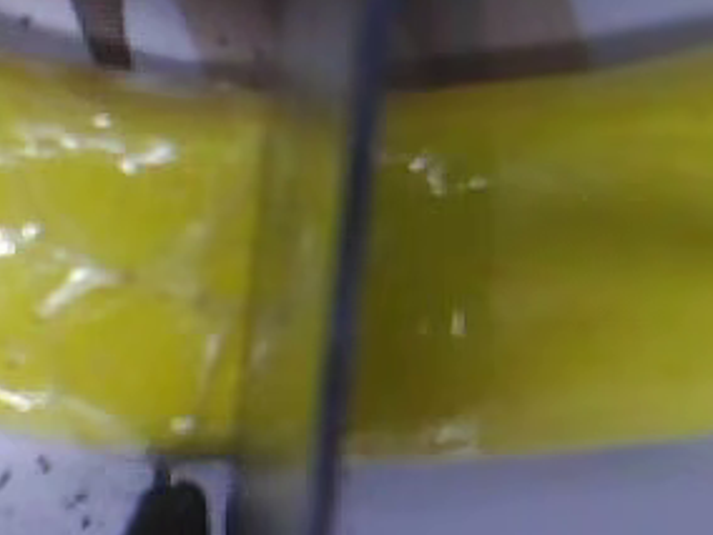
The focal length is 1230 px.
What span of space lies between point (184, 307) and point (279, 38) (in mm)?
34

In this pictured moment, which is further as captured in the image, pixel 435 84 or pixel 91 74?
pixel 435 84

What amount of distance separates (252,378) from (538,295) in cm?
2.7

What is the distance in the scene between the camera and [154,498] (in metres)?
0.11

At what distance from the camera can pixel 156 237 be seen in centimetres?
10.8

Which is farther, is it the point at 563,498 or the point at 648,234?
the point at 563,498

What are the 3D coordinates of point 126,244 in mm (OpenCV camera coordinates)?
(-20, -2, 107)

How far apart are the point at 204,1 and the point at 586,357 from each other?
52mm

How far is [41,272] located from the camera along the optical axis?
0.11m

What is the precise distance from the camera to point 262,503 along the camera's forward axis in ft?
0.37

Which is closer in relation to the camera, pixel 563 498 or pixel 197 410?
pixel 197 410

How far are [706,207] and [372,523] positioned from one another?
0.163ft

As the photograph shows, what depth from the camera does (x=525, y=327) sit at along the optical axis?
114 mm

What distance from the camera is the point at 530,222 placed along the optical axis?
112mm

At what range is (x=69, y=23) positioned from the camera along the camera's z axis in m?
0.13

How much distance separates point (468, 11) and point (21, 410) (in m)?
0.06

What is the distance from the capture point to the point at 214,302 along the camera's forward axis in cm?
11.0

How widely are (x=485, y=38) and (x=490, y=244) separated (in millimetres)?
30

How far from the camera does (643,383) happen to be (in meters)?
0.12

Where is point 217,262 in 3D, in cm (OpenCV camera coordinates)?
(-1.2, 0.0, 11.0)

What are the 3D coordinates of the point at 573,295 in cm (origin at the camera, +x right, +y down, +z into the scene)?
(1.9, 0.2, 11.4)
